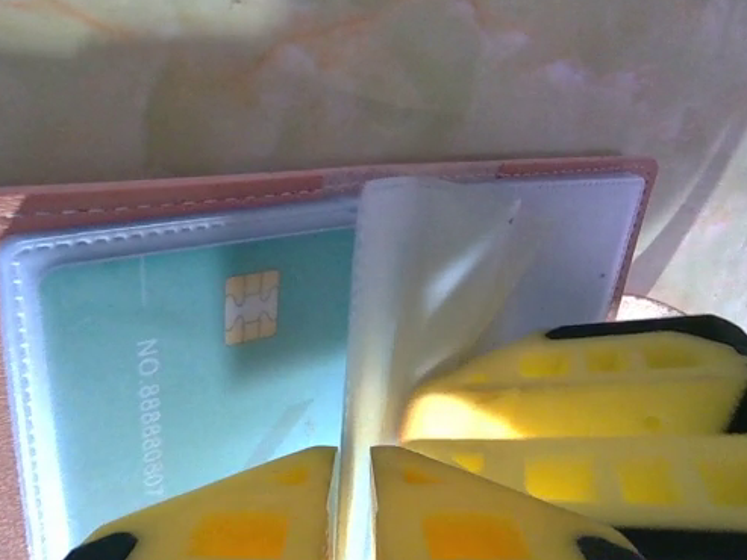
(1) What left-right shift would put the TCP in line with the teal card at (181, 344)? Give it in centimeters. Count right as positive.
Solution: -2.6
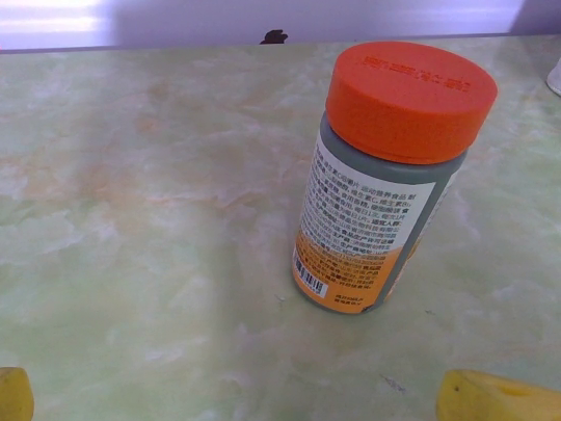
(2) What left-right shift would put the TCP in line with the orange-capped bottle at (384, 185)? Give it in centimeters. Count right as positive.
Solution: 4.9
